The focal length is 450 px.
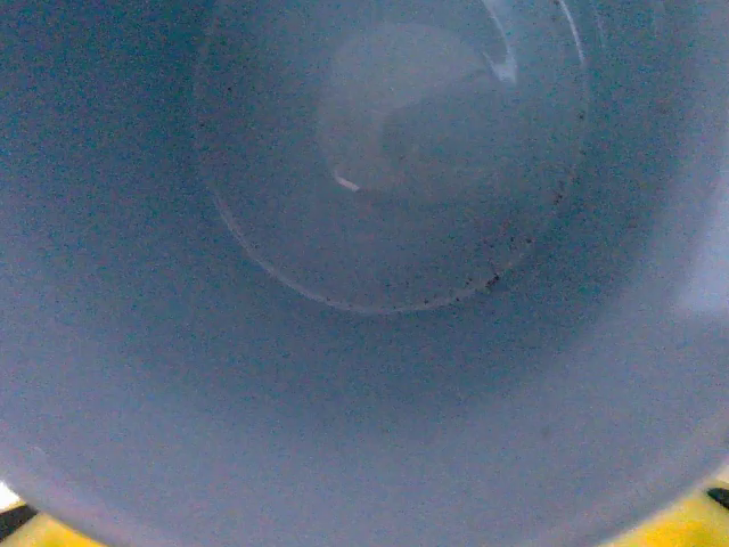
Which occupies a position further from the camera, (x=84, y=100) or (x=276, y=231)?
(x=276, y=231)

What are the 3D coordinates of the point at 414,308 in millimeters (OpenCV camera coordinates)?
(12, 9, 118)

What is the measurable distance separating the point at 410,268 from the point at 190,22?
7.7 cm

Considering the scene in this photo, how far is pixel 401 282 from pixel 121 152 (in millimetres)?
70

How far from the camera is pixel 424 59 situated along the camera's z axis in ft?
0.336

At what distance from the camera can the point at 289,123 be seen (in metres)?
0.111

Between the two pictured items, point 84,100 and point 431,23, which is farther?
point 431,23

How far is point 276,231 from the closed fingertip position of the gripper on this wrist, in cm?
6.1

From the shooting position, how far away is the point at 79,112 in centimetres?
6.9

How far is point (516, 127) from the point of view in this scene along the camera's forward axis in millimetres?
103

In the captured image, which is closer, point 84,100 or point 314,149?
point 84,100

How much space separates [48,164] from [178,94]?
43mm

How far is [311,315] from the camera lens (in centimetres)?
11.0

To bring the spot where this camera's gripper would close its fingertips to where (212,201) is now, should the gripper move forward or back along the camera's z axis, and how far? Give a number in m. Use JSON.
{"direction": "forward", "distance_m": 0.020}

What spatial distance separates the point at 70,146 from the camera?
0.221 ft

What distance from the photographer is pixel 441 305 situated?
0.375 ft

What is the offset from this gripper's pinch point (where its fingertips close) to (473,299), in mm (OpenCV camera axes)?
(24, -30, 16)

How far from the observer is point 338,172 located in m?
0.114

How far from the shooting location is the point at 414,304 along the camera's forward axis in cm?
11.9

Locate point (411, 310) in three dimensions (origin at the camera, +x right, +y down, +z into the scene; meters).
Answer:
(0.012, 0.009, 0.117)

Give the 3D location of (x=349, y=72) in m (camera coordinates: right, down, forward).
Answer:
(-0.004, -0.048, 0.106)

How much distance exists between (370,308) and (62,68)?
0.083 metres

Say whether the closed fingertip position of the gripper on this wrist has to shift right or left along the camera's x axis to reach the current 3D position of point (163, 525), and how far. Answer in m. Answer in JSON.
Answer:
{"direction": "left", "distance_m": 0.024}

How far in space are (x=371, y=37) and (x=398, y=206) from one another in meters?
0.040

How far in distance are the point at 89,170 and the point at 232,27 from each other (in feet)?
0.179
